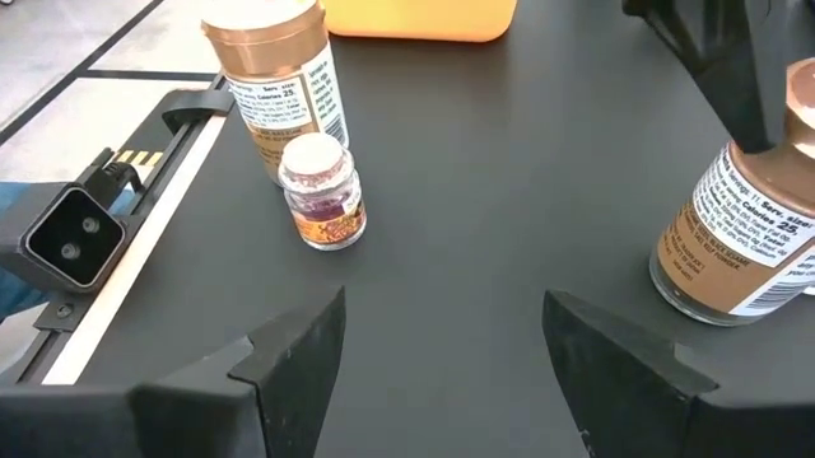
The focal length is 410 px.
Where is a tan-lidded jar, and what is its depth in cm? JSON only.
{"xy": [268, 36], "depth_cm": 19.0}
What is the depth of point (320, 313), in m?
0.085
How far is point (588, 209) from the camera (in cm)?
25.3
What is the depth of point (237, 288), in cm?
23.1
